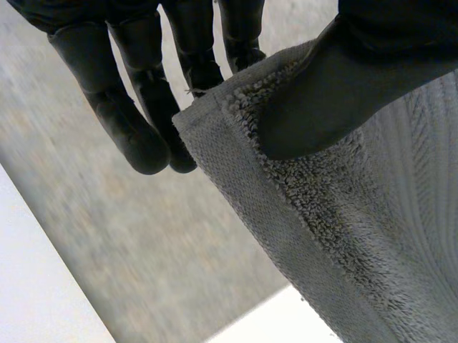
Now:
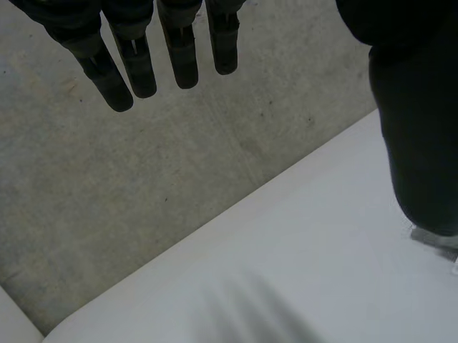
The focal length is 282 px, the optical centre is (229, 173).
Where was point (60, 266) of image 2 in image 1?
[160, 319]
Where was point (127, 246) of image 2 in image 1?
[220, 303]
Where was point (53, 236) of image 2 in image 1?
[155, 291]
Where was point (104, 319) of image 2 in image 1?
out of view
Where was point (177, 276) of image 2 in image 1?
out of view
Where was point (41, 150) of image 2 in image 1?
[147, 212]
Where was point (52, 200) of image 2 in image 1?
[155, 258]
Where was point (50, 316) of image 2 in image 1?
out of view
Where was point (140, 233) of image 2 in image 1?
[232, 290]
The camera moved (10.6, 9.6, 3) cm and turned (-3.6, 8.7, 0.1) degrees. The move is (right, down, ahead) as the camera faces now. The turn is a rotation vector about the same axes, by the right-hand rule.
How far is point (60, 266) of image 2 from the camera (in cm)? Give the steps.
Same point in image 1: (160, 319)
Lens distortion: small
Corrected for the turn = (160, 319) rotated by (3.6, -8.7, -0.1) degrees = (116, 304)
Shift in x = 116 - 60 = 56 px
Pixels from centre = 116 - 229 = -113 px
Depth = (focal length · move right - pixels from centre · move ahead) / shift = (282 · 10.6 - (-113) · 3) / 56 = (2989.2 - (-339)) / 56 = 3328.2 / 56 = 59.4 cm
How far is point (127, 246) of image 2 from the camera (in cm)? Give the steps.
Same point in image 1: (220, 303)
Lens distortion: small
Corrected for the turn = (220, 303) rotated by (3.6, -8.7, -0.1) degrees = (178, 284)
Shift in x = 178 - 127 = 51 px
Pixels from centre = 178 - 229 = -51 px
Depth = (focal length · move right - pixels from centre · move ahead) / shift = (282 · 10.6 - (-51) · 3) / 51 = (2989.2 - (-153)) / 51 = 3142.2 / 51 = 61.6 cm
